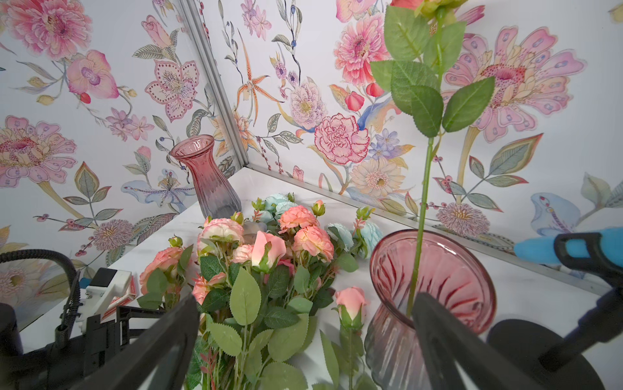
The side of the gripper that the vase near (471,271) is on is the right.
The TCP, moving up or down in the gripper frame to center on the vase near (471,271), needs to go 2.5 inches down.
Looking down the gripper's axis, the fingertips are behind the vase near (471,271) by 3.2 inches.
